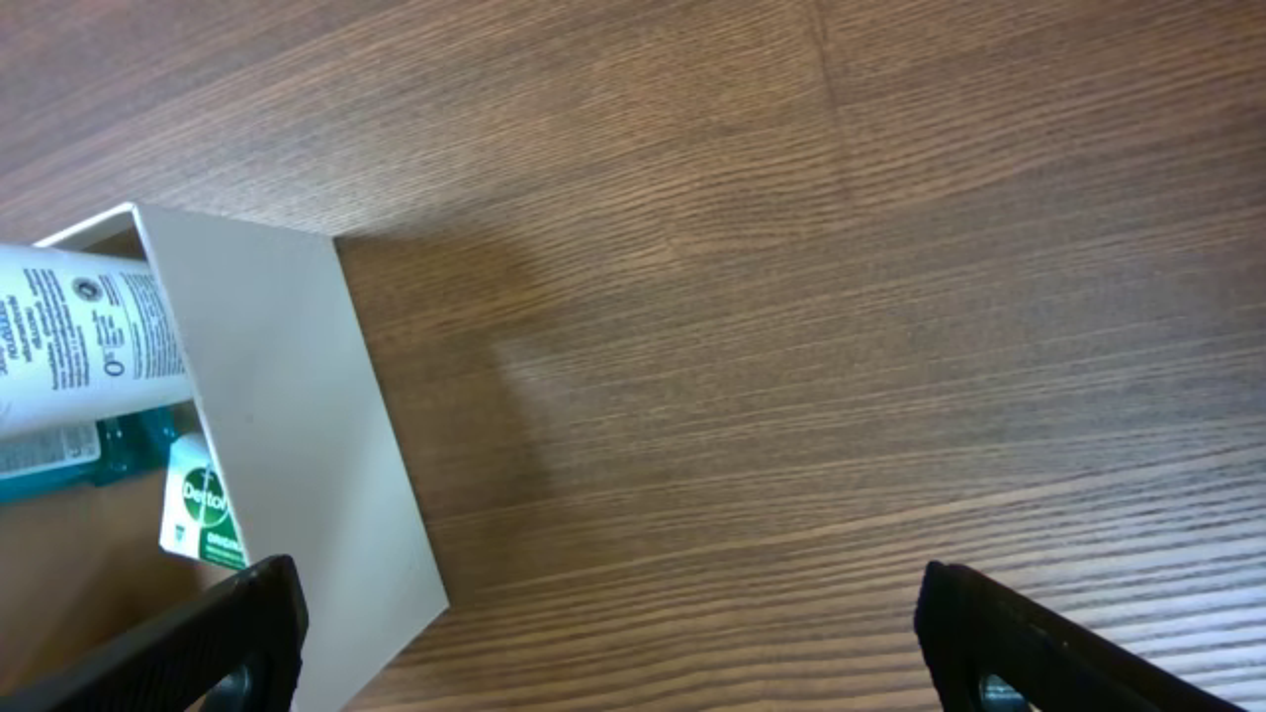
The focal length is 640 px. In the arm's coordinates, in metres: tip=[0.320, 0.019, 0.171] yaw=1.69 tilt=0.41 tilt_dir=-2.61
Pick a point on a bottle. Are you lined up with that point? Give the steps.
Bottle: pixel (103, 451)
Going straight down, the gripper lands at: (703, 414)
Gap right in the picture ≈ -0.271 m
Gap up in the picture ≈ -0.021 m
Picture right, in the arm's axes = (cos(yaw), sin(yaw)) = (cos(1.69), sin(1.69)) = (-0.119, 0.993)
Picture up, in the arm's axes = (-sin(yaw), cos(yaw)) = (-0.993, -0.119)
Move = gap right · picture right + gap up · picture up = -0.271 · (-0.119, 0.993) + (-0.021) · (-0.993, -0.119) = (0.053, -0.267) m
Goal = tip + move = (0.320, 0.019) + (0.053, -0.267) = (0.373, -0.248) m
Distance to move = √(0.053² + (-0.267)²) = 0.272 m
Lined up (within 0.02 m)? 0.272 ≥ 0.02, so no
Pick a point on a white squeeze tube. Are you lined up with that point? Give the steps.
White squeeze tube: pixel (90, 353)
Going straight down, the gripper lands at: (703, 414)
Gap right in the picture ≈ -0.182 m
Gap up in the picture ≈ 0.029 m
Picture right, in the arm's axes = (cos(yaw), sin(yaw)) = (cos(1.69), sin(1.69)) = (-0.119, 0.993)
Picture up, in the arm's axes = (-sin(yaw), cos(yaw)) = (-0.993, -0.119)
Move = gap right · picture right + gap up · picture up = -0.182 · (-0.119, 0.993) + 0.029 · (-0.993, -0.119) = (-0.007, -0.184) m
Goal = tip + move = (0.320, 0.019) + (-0.007, -0.184) = (0.313, -0.165) m
Distance to move = √((-0.007)² + (-0.184)²) = 0.184 m
Lined up (within 0.02 m)? 0.184 ≥ 0.02, so no
